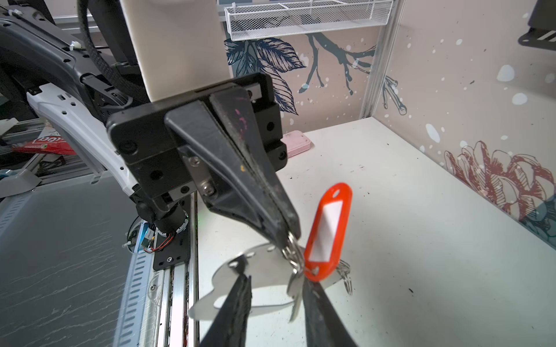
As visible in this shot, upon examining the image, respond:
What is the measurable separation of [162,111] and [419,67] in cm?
78.2

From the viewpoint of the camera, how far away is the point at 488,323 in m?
0.321

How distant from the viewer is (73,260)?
429 mm

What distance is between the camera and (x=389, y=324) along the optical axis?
326 millimetres

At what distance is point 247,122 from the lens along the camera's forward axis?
3.80 inches

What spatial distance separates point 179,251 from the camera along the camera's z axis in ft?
1.396

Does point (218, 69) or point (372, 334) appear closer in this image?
point (218, 69)

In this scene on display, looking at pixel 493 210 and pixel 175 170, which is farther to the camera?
pixel 493 210

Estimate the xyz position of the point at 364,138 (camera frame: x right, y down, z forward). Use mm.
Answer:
(314, -110, 705)

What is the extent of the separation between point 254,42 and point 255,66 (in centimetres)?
6.2

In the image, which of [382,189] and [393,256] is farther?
[382,189]

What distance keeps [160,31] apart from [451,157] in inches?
30.01

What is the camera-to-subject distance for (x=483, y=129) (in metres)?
0.503

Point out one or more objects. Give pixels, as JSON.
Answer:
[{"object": "red-orange tag", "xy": [328, 231]}, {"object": "silver key", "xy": [296, 297]}]

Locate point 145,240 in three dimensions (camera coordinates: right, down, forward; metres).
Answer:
(-0.306, 0.151, 0.452)

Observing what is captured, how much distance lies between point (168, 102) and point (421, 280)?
0.484m

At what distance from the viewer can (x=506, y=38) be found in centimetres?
43.2

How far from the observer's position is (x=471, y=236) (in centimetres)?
42.7
